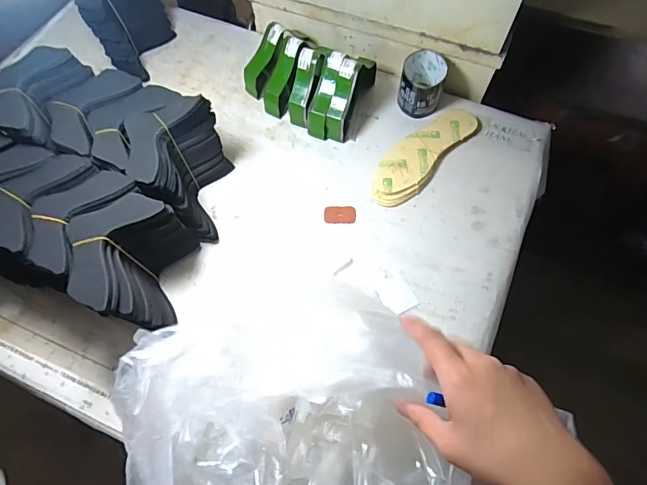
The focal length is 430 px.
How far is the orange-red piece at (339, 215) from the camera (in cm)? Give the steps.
Opposite edges: (323, 215), (356, 215)
Actual size: about 5.1 cm
Apparent size = 356 - 323 = 33 px
Distance = focal length * actual size / apparent size = 430 * 5.1 / 33 = 66.5 cm
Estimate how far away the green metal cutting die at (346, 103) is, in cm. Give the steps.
Opposite edges: (362, 57), (338, 141)
Actual size: about 14.9 cm
Apparent size = sqrt((362 - 338)^2 + (141 - 57)^2) = 87 px
Distance = focal length * actual size / apparent size = 430 * 14.9 / 87 = 73.6 cm
